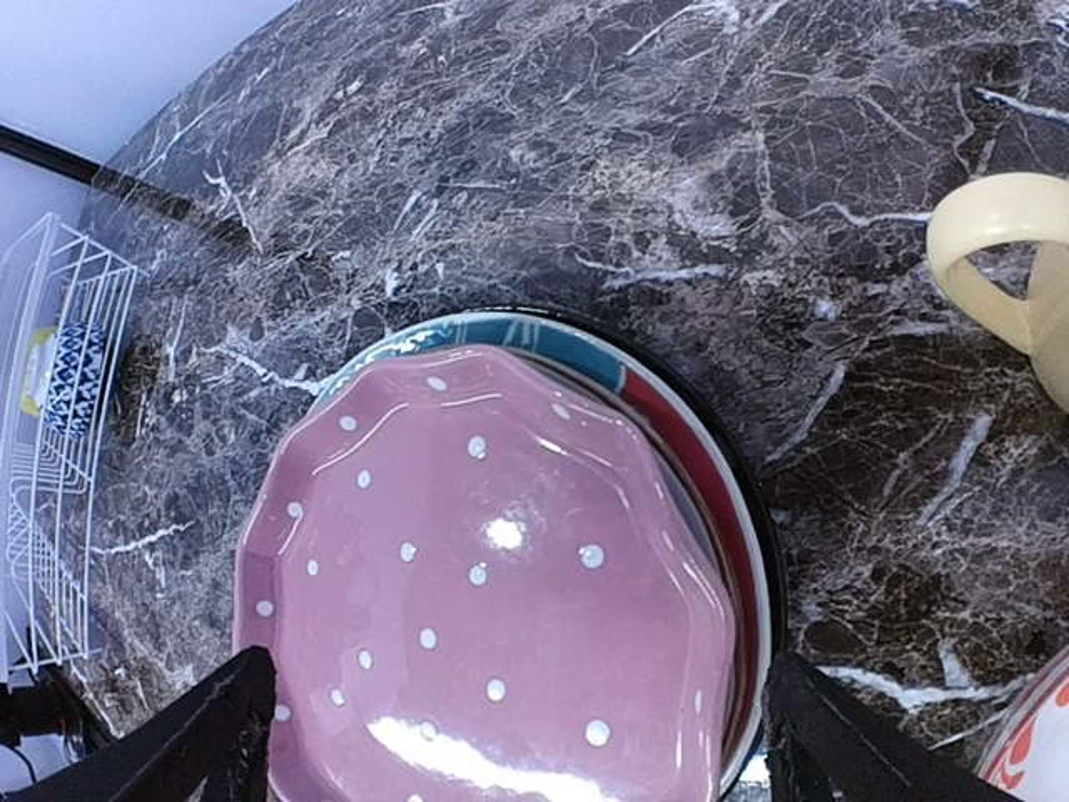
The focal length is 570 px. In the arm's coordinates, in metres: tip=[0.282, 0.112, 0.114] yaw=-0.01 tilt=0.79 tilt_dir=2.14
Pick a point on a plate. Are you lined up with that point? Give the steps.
Plate: at (470, 543)
Spot straight below the gripper: (619, 637)
Offset right in the image ≈ -0.050 m
Offset up in the image ≈ 0.023 m
Image right, in the arm's axes = (cos(yaw), sin(yaw)) = (cos(-0.01), sin(-0.01)) = (1.000, -0.010)
Image up, in the arm's axes = (-sin(yaw), cos(yaw)) = (0.010, 1.000)
Move = offset right · image right + offset up · image up = -0.050 · (1.000, -0.010) + 0.023 · (0.010, 1.000) = (-0.050, 0.024) m
Goal = tip + move = (0.282, 0.112) + (-0.050, 0.024) = (0.232, 0.136) m
Length of the move = √((-0.050)² + 0.024²) = 0.055 m
Lined up (within 0.02 m)? 0.055 ≥ 0.02, so no
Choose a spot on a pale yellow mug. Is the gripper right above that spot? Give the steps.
Pale yellow mug: at (959, 224)
Spot straight below the gripper: (619, 637)
Offset right in the image ≈ 0.086 m
Offset up in the image ≈ 0.082 m
Image right, in the arm's axes = (cos(yaw), sin(yaw)) = (cos(-0.01), sin(-0.01)) = (1.000, -0.010)
Image up, in the arm's axes = (-sin(yaw), cos(yaw)) = (0.010, 1.000)
Move = offset right · image right + offset up · image up = 0.086 · (1.000, -0.010) + 0.082 · (0.010, 1.000) = (0.087, 0.081) m
Goal = tip + move = (0.282, 0.112) + (0.087, 0.081) = (0.369, 0.193) m
Length of the move = √(0.087² + 0.081²) = 0.119 m
Lined up (within 0.02 m)? 0.119 ≥ 0.02, so no
